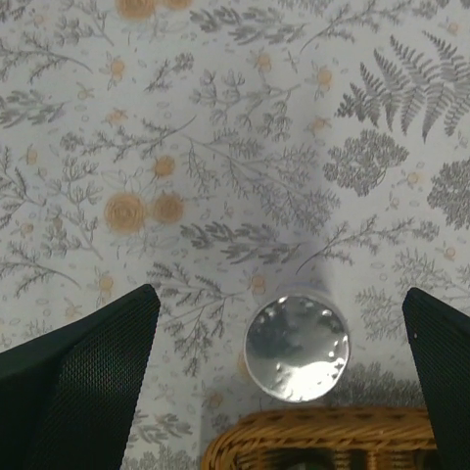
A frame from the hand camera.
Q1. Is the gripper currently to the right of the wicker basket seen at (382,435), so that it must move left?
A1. No

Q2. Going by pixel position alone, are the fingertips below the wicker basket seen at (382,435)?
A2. No

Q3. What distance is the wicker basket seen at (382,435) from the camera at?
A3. Roughly 30 cm

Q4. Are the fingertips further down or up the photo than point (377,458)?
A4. Up

